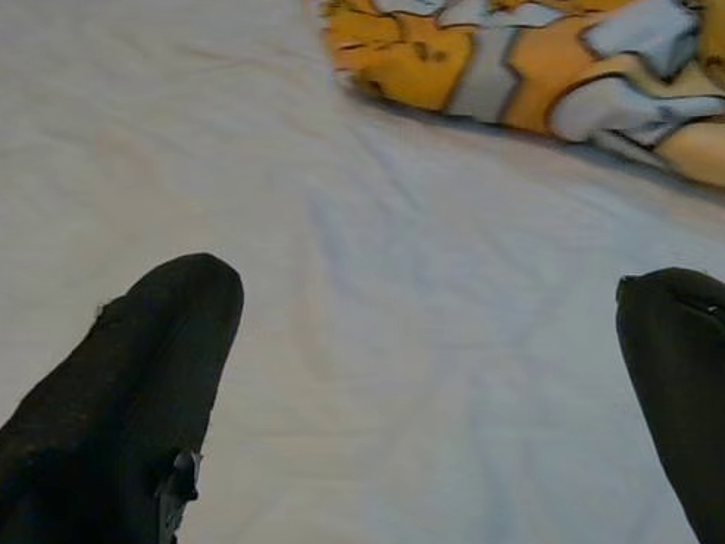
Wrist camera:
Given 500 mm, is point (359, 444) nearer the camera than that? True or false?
true
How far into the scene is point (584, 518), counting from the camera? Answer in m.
~0.276 m
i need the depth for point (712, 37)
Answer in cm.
~40.8 cm
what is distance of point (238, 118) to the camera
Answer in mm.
~556 mm
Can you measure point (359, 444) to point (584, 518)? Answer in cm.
~11.1 cm
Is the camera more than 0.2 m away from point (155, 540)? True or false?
false
